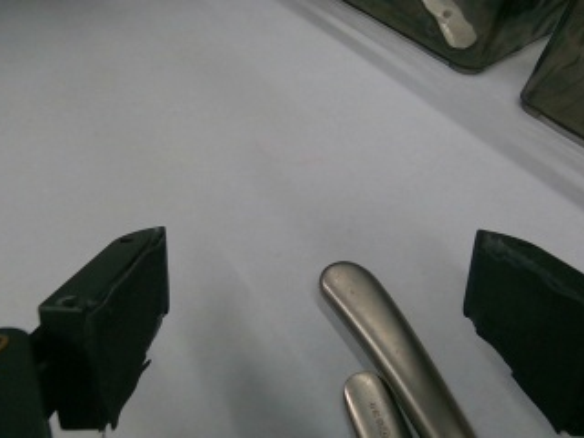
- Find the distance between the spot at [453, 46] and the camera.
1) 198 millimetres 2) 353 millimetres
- 1
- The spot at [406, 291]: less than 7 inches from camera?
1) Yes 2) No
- 1
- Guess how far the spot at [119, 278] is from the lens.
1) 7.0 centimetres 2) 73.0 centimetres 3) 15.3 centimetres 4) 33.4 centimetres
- 1
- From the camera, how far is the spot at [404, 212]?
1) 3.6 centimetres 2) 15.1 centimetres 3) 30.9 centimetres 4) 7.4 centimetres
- 2
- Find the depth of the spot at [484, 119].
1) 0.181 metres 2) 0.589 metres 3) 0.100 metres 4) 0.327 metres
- 1
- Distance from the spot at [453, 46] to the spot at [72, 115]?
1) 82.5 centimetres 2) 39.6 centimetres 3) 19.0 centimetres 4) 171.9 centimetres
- 3
